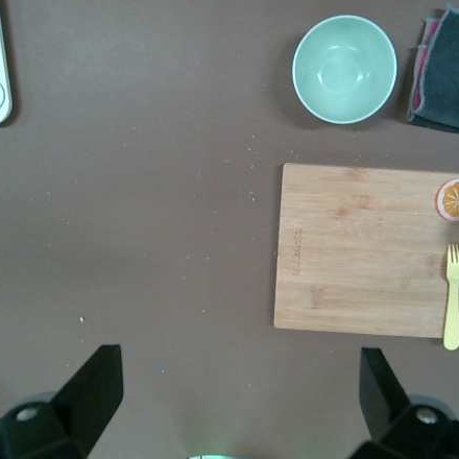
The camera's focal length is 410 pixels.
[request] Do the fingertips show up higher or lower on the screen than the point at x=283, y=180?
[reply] Lower
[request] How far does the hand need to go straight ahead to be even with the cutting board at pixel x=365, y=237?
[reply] 0.384 meters
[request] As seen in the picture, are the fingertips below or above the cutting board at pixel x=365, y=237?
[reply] Below
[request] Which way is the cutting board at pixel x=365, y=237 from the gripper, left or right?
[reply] Right
